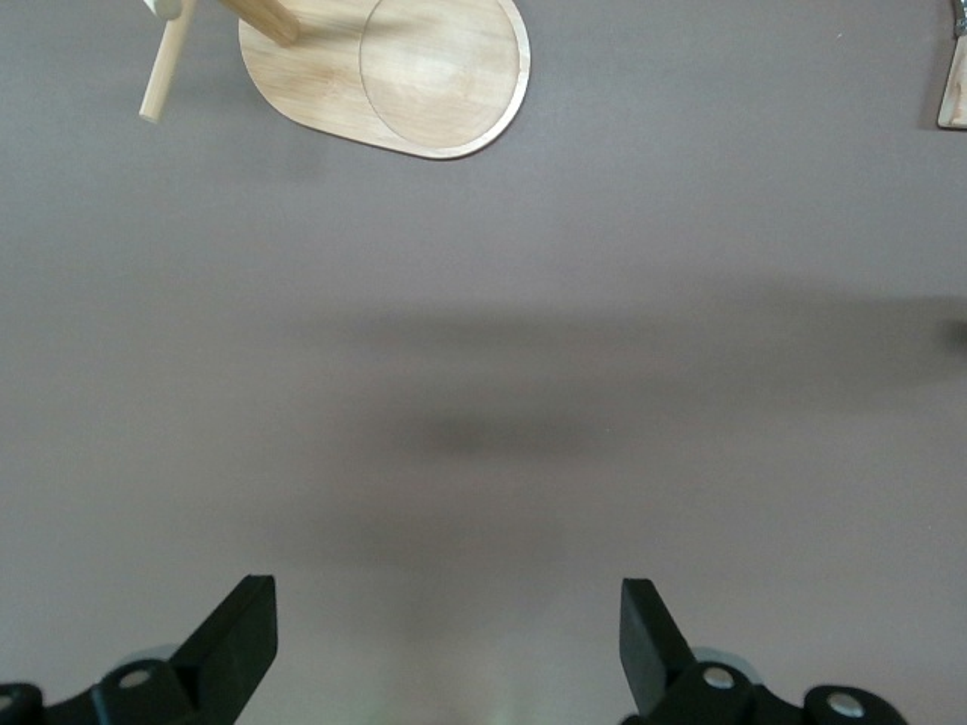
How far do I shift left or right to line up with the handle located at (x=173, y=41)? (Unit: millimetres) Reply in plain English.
Should be 157 millimeters to the left.
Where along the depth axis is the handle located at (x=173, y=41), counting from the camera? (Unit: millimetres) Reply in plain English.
Its depth is about 307 millimeters.
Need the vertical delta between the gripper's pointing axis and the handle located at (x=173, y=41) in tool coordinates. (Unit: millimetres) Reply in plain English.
The handle located at (x=173, y=41) is 222 millimeters up.
